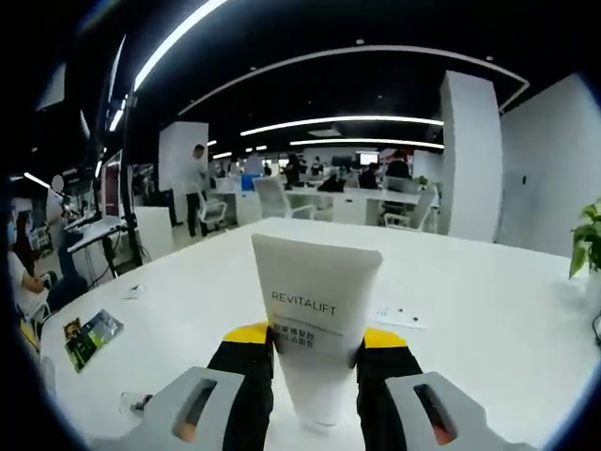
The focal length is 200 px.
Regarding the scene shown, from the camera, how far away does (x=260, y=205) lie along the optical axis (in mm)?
2040

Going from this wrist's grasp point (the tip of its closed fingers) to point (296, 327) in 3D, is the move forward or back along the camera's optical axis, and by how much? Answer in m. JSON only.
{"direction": "back", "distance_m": 0.046}

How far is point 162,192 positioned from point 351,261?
4.747 metres

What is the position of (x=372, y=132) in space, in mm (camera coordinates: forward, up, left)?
(4327, 2586, -1479)

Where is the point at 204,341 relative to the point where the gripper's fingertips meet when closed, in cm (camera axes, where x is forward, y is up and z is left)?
(10.3, -10.1, 17.1)

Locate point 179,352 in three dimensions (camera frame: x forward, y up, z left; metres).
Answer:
(0.199, -0.166, 0.189)

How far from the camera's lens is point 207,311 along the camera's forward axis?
30.0 cm

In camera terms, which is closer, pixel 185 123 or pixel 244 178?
pixel 244 178

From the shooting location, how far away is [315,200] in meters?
2.430

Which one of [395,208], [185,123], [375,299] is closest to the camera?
[375,299]

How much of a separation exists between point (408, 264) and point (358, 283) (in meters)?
0.484

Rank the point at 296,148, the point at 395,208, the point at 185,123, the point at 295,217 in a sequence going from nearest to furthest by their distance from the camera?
the point at 295,217, the point at 395,208, the point at 185,123, the point at 296,148

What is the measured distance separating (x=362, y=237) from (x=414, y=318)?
45.9 cm

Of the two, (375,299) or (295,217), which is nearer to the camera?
(375,299)

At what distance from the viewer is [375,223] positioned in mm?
2386

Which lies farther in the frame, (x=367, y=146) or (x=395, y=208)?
(x=367, y=146)

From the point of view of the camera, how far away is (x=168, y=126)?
3255 mm

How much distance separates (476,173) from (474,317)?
2.382m

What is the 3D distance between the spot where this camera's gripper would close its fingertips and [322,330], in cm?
5.4

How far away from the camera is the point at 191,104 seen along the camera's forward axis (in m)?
2.777

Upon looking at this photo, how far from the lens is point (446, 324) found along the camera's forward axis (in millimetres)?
254

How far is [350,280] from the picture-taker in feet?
0.227

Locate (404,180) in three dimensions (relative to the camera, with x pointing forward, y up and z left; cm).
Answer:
(314.5, 96.3, -160.2)

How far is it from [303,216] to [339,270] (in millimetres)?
1939

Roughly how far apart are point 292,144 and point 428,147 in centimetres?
356.5

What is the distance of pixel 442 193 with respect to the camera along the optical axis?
2.311 metres

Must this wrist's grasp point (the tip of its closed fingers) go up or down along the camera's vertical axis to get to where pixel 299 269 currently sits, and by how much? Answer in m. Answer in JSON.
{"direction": "up", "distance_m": 0.042}
